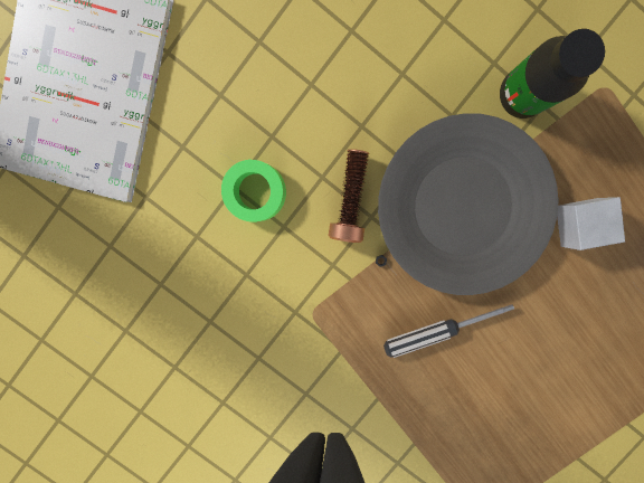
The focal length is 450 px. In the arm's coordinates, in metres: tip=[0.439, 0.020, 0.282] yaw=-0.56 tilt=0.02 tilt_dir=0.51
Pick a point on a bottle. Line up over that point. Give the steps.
Bottle: pixel (551, 73)
Where the gripper would land: (346, 286)
Offset right in the picture ~ 0.142 m
Offset up in the picture ~ 0.166 m
Picture right, in the arm's axes = (cos(yaw), sin(yaw)) = (cos(-0.56), sin(-0.56)) = (0.847, -0.531)
Picture up, in the arm's axes = (-sin(yaw), cos(yaw)) = (0.531, 0.847)
Move = offset right * picture right + offset up * picture up = 0.142 * (0.847, -0.531) + 0.166 * (0.531, 0.847) = (0.208, 0.065) m
Target = tip + move = (0.439, 0.020) + (0.208, 0.065) = (0.647, 0.085) m
Distance to move = sqrt(0.208**2 + 0.065**2) = 0.218 m
Lined up to begin with (within 0.02 m)? 0.218 >= 0.02, so no
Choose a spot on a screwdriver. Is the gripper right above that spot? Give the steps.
Screwdriver: pixel (433, 333)
Where the gripper would land: (346, 286)
Offset right in the picture ~ 0.078 m
Offset up in the picture ~ -0.040 m
Picture right, in the arm's axes = (cos(yaw), sin(yaw)) = (cos(-0.56), sin(-0.56)) = (0.847, -0.531)
Picture up, in the arm's axes = (-sin(yaw), cos(yaw)) = (0.531, 0.847)
Move = offset right * picture right + offset up * picture up = 0.078 * (0.847, -0.531) + (-0.040) * (0.531, 0.847) = (0.045, -0.075) m
Target = tip + move = (0.439, 0.020) + (0.045, -0.075) = (0.484, -0.055) m
Distance to move = sqrt(0.045**2 + (-0.075)**2) = 0.087 m
Lined up (within 0.02 m)? 0.087 >= 0.02, so no
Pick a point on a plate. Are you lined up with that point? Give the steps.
Plate: pixel (467, 204)
Where the gripper would land: (346, 286)
Offset right in the picture ~ 0.108 m
Offset up in the picture ~ 0.077 m
Picture right, in the arm's axes = (cos(yaw), sin(yaw)) = (cos(-0.56), sin(-0.56)) = (0.847, -0.531)
Picture up, in the arm's axes = (-sin(yaw), cos(yaw)) = (0.531, 0.847)
Move = offset right * picture right + offset up * picture up = 0.108 * (0.847, -0.531) + 0.077 * (0.531, 0.847) = (0.132, 0.008) m
Target = tip + move = (0.439, 0.020) + (0.132, 0.008) = (0.571, 0.028) m
Distance to move = sqrt(0.132**2 + 0.008**2) = 0.132 m
Lined up (within 0.02 m)? 0.132 >= 0.02, so no
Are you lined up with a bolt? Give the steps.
Bolt: pixel (350, 199)
Where the gripper would land: (346, 286)
Offset right in the picture ~ 0.002 m
Offset up in the picture ~ 0.079 m
Picture right, in the arm's axes = (cos(yaw), sin(yaw)) = (cos(-0.56), sin(-0.56)) = (0.847, -0.531)
Picture up, in the arm's axes = (-sin(yaw), cos(yaw)) = (0.531, 0.847)
Move = offset right * picture right + offset up * picture up = 0.002 * (0.847, -0.531) + 0.079 * (0.531, 0.847) = (0.044, 0.066) m
Target = tip + move = (0.439, 0.020) + (0.044, 0.066) = (0.483, 0.086) m
Distance to move = sqrt(0.044**2 + 0.066**2) = 0.079 m
Lined up (within 0.02 m)? 0.079 >= 0.02, so no
